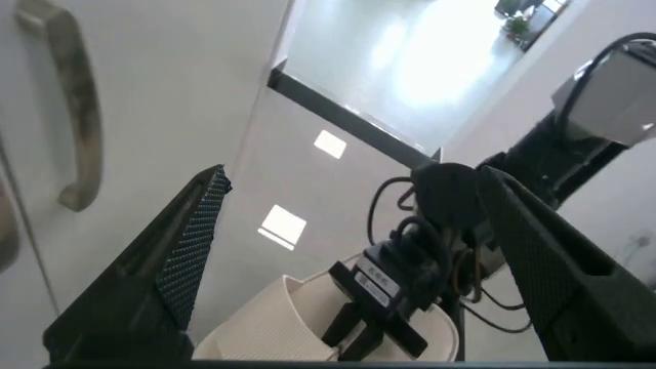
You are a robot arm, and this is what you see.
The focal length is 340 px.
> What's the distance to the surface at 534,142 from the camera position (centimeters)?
Maybe 30.8 centimeters.
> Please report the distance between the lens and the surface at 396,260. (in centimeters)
That's 29.1 centimeters.
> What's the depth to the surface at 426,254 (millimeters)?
Somewhere near 291 millimeters.
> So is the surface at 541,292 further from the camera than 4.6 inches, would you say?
nope
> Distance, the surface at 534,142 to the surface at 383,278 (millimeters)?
Estimated: 188 millimeters.
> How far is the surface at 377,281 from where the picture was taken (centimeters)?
28.4 centimeters from the camera.
